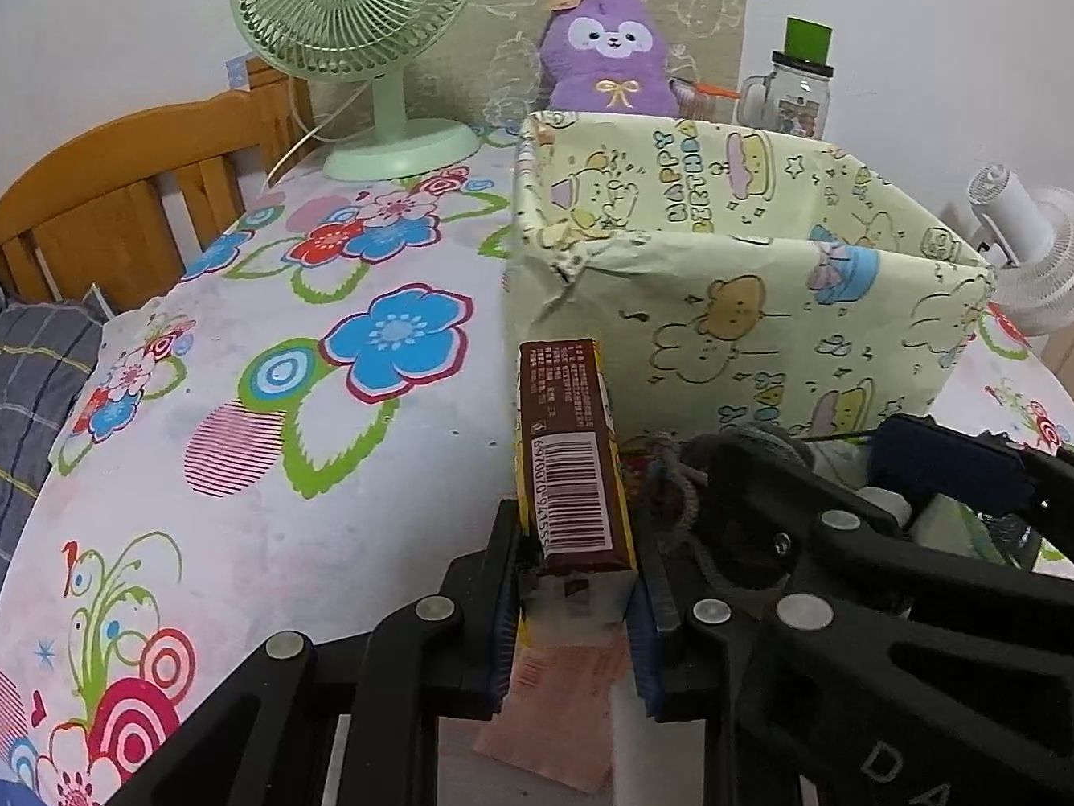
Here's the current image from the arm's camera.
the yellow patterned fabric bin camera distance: 14 cm.
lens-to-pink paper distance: 12 cm.
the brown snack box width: 2 cm.
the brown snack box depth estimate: 10 cm.
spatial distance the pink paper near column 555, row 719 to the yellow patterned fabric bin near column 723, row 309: 13 cm.
